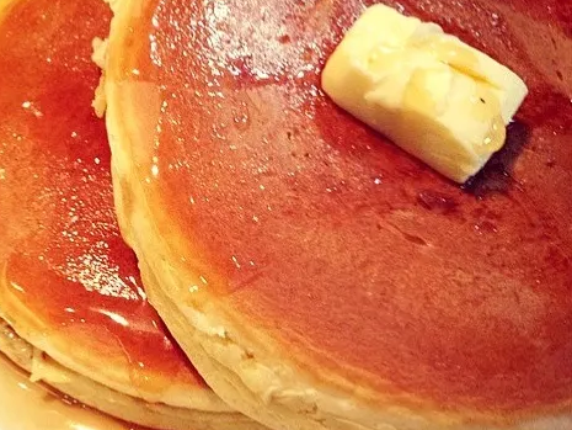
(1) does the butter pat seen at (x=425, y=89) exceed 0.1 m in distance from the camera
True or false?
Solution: True.
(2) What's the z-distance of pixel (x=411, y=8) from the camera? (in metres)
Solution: 0.287 m.
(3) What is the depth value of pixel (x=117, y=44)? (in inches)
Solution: 11.0 in.
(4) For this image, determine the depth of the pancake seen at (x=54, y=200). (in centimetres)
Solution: 28.7 cm.
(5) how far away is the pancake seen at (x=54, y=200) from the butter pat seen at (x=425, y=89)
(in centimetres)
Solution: 8.9 cm.
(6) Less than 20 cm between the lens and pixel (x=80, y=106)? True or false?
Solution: False.
